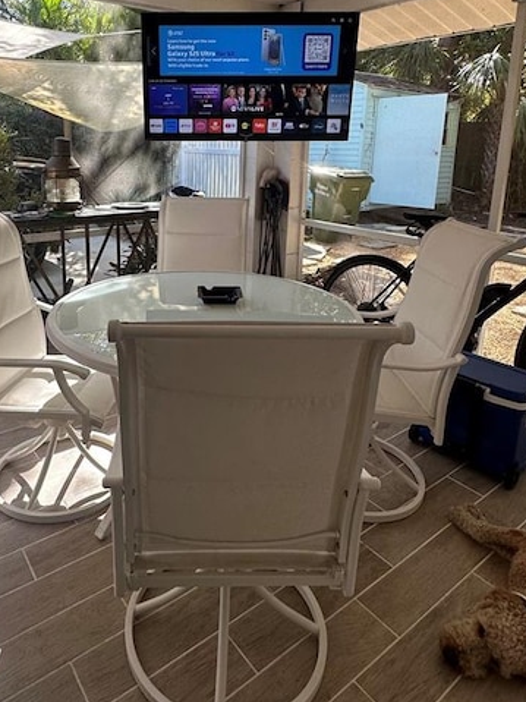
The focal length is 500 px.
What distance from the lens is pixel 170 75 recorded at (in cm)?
249

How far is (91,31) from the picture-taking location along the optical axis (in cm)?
307

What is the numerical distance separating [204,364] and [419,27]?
3.66 meters

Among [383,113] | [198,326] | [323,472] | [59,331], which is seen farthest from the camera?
[383,113]

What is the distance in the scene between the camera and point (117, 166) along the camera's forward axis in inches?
144

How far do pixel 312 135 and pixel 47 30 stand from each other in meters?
1.91

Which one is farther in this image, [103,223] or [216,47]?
[103,223]

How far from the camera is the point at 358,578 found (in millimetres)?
2037

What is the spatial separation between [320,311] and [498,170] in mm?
1694

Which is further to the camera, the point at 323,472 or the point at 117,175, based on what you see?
the point at 117,175

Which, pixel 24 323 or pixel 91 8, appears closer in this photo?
pixel 24 323

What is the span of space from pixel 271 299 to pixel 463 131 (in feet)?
6.68

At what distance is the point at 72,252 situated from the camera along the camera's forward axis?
3.68 metres

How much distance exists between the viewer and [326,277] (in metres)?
4.01

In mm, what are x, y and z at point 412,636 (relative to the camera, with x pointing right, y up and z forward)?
(434, -841, 1836)

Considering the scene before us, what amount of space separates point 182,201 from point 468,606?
86.3 inches

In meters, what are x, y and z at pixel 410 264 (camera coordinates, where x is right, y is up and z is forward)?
(1.02, 0.66, 3.65)

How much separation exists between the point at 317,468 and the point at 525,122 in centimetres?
273

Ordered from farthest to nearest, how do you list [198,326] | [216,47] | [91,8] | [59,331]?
1. [91,8]
2. [216,47]
3. [59,331]
4. [198,326]

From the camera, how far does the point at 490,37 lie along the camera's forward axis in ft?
9.82

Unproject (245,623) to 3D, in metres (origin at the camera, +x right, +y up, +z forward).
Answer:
(-0.08, -0.83, 1.81)

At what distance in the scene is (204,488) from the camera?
1.15 meters

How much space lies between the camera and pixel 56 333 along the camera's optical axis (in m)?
1.71
